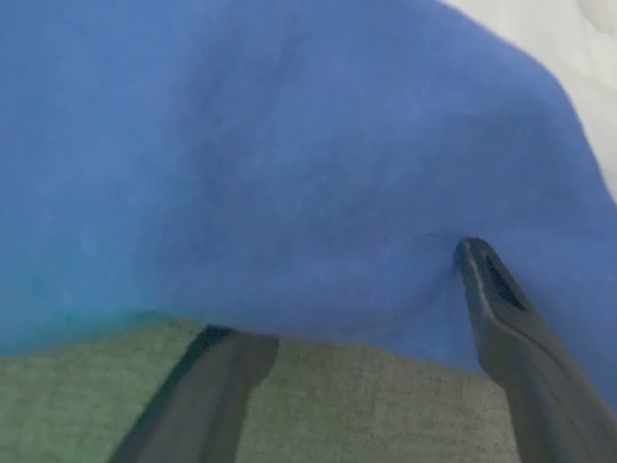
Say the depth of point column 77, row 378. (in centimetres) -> 9.7 cm
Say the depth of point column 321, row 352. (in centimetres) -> 11.1 cm
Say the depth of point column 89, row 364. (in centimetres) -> 9.8 cm
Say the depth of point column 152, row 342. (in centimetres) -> 10.1 cm
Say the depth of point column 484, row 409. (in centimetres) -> 12.1 cm
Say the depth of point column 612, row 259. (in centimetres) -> 8.7 cm
